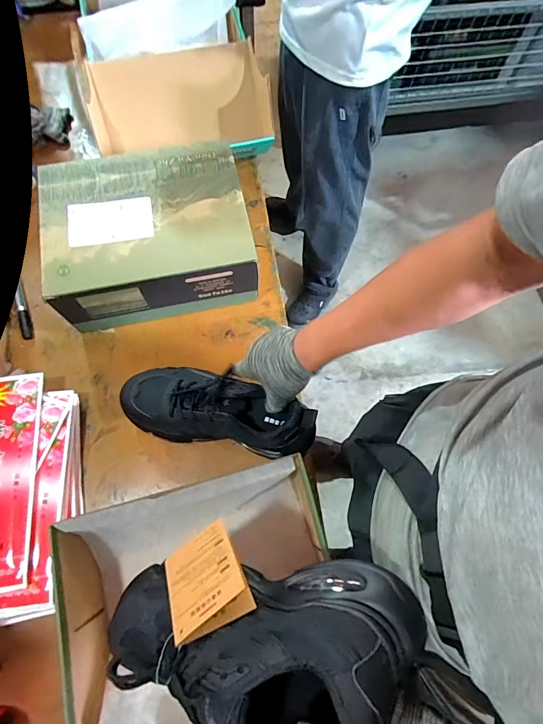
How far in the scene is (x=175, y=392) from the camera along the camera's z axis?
57.4cm

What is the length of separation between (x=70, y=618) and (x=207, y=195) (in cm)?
61.7

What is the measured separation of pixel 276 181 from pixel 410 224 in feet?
2.11

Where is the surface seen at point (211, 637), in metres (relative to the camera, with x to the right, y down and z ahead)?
(-0.048, 0.220, 0.313)

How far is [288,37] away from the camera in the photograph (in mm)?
842

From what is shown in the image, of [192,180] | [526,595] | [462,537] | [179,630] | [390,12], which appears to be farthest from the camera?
[390,12]

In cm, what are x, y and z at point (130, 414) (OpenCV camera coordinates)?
(-21.7, 8.2, 60.5)

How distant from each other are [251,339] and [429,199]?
1.50 m

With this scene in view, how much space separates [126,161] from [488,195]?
1.66 m

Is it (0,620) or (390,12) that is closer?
(0,620)

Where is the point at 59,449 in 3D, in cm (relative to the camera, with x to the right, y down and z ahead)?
(-31.9, 13.2, 58.9)

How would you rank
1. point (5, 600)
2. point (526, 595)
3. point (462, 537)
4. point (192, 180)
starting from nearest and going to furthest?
point (526, 595) < point (462, 537) < point (5, 600) < point (192, 180)

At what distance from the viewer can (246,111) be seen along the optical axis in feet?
2.75

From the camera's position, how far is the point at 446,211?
5.775 ft

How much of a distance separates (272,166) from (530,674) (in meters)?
1.92

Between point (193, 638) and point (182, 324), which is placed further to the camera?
point (182, 324)

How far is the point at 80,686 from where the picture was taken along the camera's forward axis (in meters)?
0.45

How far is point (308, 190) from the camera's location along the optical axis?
1.11 metres

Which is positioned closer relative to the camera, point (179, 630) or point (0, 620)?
point (179, 630)

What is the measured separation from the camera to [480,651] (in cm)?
26.9

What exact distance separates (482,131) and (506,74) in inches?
15.70

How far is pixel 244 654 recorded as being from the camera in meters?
0.29

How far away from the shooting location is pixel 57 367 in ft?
2.19
